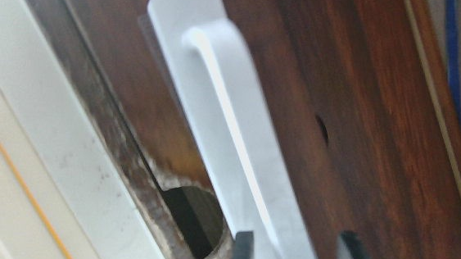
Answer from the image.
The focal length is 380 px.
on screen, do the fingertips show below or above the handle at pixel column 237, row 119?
Below
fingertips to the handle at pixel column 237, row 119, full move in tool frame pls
1.0 in to the left; 2.0 in up; 0.3 in forward
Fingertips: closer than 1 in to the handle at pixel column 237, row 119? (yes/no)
No
